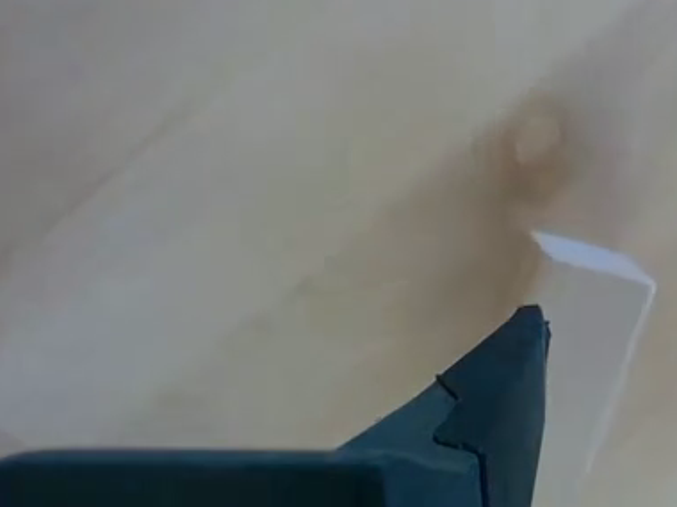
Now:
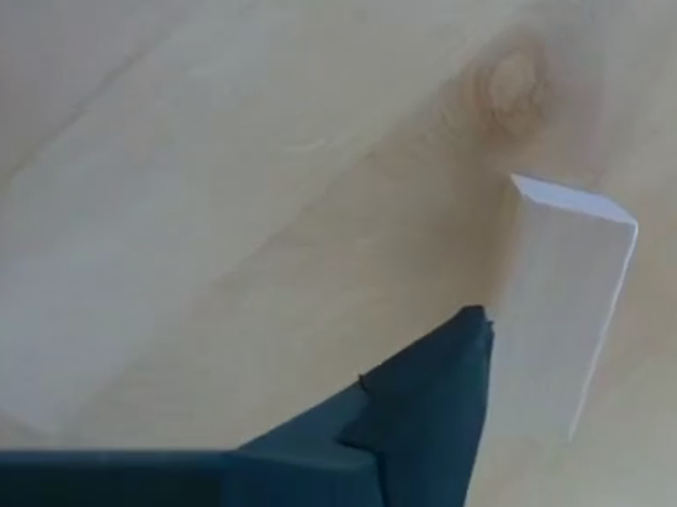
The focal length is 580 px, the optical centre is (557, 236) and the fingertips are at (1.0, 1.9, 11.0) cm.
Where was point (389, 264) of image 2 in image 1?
[410, 312]
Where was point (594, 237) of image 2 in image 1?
[611, 295]
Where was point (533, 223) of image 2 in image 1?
[553, 279]
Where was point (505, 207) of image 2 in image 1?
[525, 261]
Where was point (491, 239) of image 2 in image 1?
[510, 292]
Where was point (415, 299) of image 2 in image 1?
[434, 347]
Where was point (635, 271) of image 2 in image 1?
[650, 329]
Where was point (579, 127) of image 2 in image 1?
[598, 187]
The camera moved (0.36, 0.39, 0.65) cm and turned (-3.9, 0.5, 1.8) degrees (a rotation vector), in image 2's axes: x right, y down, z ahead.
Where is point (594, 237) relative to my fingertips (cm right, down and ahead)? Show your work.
Same point in image 1: (611, 295)
Lens distortion: small
Without the rotation = (611, 295) rotated by (3.9, -0.5, -1.8) degrees = (607, 254)
Shift in y = 254 - 237 = 17 px
Pixels from centre = 254 - 236 = 18 px
Depth = (focal length · move down - pixels from centre · move ahead) / shift = (580 · 0.39 - 18 · 0.65) / 17 = (226.2 - 11.7) / 17 = 214.5 / 17 = 12.6 cm
Right of the camera = (x - centre x) · depth / focal length = (594 - 557) · 12.6 / 580 = 0.8 cm
Down from the camera = (y - centre y) · depth / focal length = (237 - 236) · 12.6 / 580 = 0.0 cm
From the fingertips = (right, down, depth) - fingertips = (0.8, 0.0, 12.6) - (1.0, 1.9, 11.0) = (-0.2, -1.9, 1.6) cm
Is that point where the fingertips would close? no
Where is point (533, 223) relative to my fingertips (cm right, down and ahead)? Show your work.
Same point in image 1: (553, 279)
Lens distortion: small
Without the rotation = (553, 279) rotated by (3.9, -0.5, -1.8) degrees = (549, 240)
Shift in y = 240 - 223 = 17 px
Pixels from centre = 240 - 236 = 4 px
Depth = (focal length · move down - pixels from centre · move ahead) / shift = (580 · 0.39 - 4 · 0.65) / 17 = (226.2 - 2.6) / 17 = 223.6 / 17 = 13.2 cm
Right of the camera = (x - centre x) · depth / focal length = (533 - 557) · 13.2 / 580 = -0.5 cm
Down from the camera = (y - centre y) · depth / focal length = (223 - 236) · 13.2 / 580 = -0.3 cm
From the fingertips = (right, down, depth) - fingertips = (-0.5, -0.3, 13.2) - (1.0, 1.9, 11.0) = (-1.5, -2.2, 2.2) cm
Is that point where the fingertips would close? no
